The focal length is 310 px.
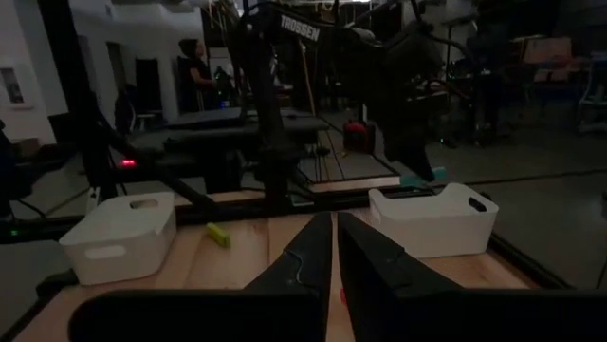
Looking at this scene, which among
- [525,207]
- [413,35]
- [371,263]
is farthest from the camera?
[525,207]

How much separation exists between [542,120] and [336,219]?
5.283 meters

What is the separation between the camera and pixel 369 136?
4089 mm

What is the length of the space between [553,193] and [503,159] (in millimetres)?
1073

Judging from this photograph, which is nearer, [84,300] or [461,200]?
[84,300]

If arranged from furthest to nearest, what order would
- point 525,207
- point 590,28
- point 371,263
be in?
1. point 590,28
2. point 525,207
3. point 371,263

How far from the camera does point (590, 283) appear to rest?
5.434 feet

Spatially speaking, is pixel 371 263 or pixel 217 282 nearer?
pixel 371 263

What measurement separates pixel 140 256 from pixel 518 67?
5460mm

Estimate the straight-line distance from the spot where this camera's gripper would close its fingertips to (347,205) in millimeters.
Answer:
617

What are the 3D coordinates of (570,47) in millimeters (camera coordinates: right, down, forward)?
(3740, -1762, 4332)

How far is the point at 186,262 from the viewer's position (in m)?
0.540

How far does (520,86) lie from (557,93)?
0.502 metres

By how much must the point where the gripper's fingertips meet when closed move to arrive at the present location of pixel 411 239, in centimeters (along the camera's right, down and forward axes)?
(16.2, 9.3, 39.9)

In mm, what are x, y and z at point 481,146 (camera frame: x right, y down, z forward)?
(2448, -359, 4298)

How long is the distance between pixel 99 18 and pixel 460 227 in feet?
18.774

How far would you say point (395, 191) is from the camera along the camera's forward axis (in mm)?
767

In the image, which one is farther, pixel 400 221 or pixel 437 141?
pixel 437 141

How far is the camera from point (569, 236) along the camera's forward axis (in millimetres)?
2106

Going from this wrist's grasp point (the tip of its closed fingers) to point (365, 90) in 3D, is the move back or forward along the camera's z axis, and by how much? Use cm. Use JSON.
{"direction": "forward", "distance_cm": 37.6}

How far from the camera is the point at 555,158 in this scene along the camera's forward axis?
3669mm

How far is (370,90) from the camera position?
48.1 cm

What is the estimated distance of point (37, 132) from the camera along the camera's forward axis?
4367 mm

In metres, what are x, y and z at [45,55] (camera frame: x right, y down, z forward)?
(-3.754, -1.674, 4.380)

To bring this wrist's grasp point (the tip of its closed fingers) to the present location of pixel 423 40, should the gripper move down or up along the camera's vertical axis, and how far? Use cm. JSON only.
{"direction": "up", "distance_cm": 20.1}

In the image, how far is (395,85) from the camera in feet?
1.530

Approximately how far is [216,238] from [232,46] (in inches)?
15.23
